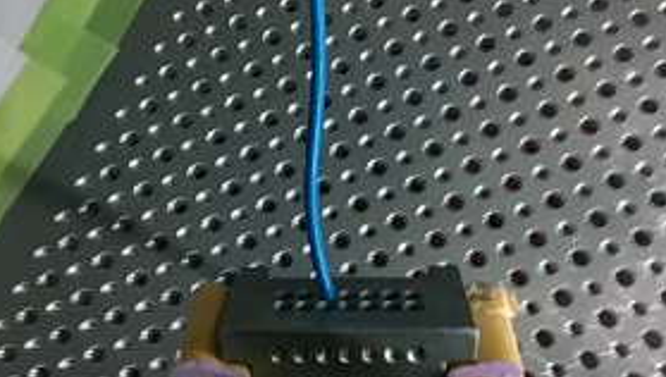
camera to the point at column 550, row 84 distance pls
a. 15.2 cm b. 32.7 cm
b

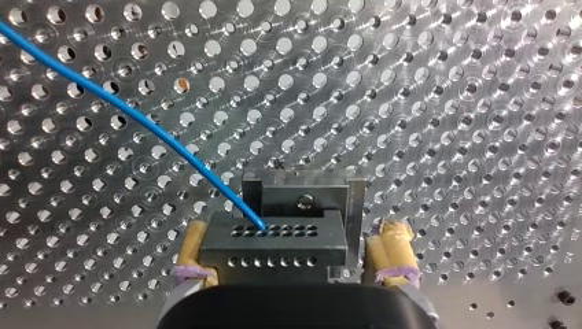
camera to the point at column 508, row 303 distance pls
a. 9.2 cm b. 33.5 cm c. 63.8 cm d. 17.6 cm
b

